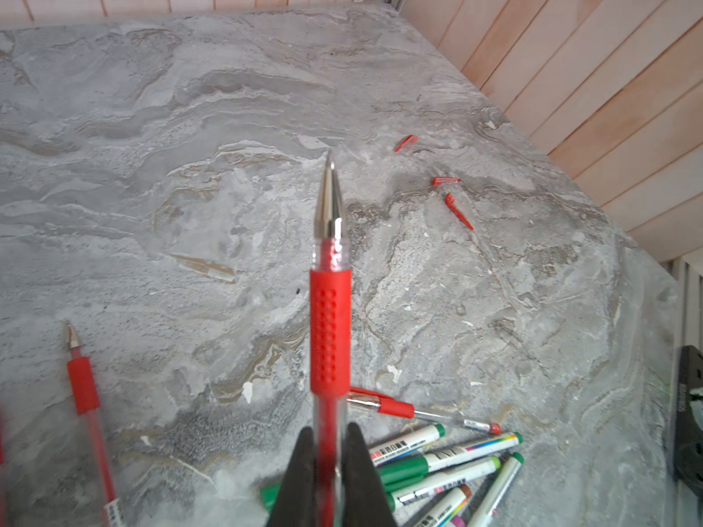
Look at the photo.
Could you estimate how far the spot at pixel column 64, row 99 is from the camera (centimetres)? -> 23.4
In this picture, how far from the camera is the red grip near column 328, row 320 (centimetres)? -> 7.3
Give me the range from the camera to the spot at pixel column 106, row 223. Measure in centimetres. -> 20.4
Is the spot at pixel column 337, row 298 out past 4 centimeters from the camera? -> Yes
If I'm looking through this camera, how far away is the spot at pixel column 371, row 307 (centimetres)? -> 26.3
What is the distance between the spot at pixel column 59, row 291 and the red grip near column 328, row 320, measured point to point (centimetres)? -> 20.7
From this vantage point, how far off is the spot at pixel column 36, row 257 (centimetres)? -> 17.8
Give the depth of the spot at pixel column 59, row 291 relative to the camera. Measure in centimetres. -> 17.5
